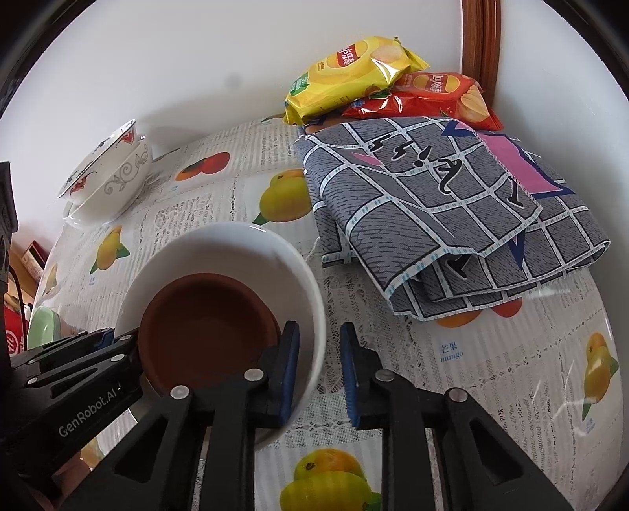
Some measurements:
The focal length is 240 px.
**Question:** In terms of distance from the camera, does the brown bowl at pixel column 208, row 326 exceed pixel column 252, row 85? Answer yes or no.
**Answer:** no

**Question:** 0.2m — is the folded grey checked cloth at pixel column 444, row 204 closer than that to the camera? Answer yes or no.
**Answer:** yes

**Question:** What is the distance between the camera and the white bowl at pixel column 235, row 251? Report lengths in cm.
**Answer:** approx. 13.2cm

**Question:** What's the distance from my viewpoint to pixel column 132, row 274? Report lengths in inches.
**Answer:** approx. 7.9in

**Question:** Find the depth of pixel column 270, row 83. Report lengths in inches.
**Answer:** approx. 12.2in

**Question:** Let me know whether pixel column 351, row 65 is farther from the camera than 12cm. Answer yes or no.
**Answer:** yes

